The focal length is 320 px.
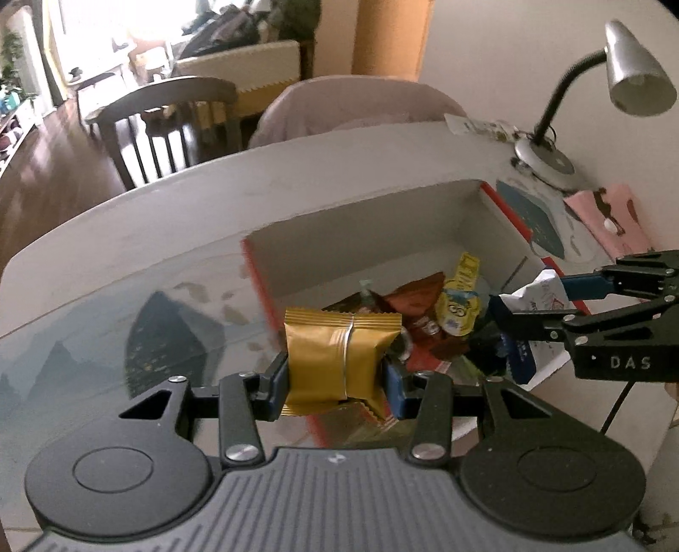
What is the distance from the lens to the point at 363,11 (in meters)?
1.544

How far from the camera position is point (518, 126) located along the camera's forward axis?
747 mm

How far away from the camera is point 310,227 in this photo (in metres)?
0.283

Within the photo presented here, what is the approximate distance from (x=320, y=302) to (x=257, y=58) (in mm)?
1711

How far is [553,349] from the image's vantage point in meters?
0.167

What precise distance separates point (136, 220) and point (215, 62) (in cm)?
148.1

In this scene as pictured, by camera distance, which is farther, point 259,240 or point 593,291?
point 259,240

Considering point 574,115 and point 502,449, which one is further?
point 574,115

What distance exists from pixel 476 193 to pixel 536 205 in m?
0.253

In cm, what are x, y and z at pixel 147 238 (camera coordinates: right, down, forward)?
(-26.4, -6.2, 38.5)

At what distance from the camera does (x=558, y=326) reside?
13.3 cm

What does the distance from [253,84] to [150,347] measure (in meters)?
1.755

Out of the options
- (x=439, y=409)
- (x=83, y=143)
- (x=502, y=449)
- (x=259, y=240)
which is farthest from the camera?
(x=83, y=143)

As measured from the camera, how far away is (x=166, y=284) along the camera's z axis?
348mm

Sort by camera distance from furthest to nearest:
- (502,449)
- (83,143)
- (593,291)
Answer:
1. (83,143)
2. (593,291)
3. (502,449)

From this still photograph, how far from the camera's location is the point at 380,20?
1.646 m

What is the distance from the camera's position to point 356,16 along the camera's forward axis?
58.72 inches

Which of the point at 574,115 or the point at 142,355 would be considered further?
the point at 574,115

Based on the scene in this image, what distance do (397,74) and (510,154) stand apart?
203.5cm

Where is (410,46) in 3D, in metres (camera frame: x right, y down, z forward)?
(0.576, -1.841, 1.929)

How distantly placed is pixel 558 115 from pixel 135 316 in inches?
38.84

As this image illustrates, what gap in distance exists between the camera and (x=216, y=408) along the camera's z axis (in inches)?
3.65

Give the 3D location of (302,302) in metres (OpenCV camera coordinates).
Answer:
(-0.037, 0.021, 0.343)
